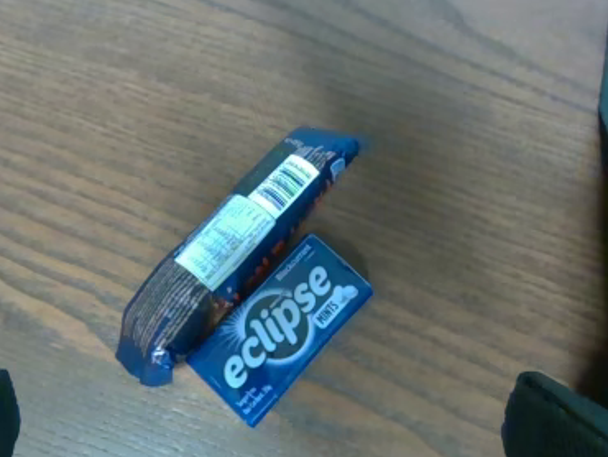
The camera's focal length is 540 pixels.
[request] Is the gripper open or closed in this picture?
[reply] It is open.
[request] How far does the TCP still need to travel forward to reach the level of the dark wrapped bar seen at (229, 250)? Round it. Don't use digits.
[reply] Twelve centimetres
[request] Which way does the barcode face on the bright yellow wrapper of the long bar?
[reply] The long bar's wrapper is dark blue, not bright yellow, and its barcode faces up towards the camera.
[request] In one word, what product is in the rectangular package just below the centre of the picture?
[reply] Mints
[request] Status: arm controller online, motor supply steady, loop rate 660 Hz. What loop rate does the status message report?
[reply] The status message reports a loop rate of 660 Hz.
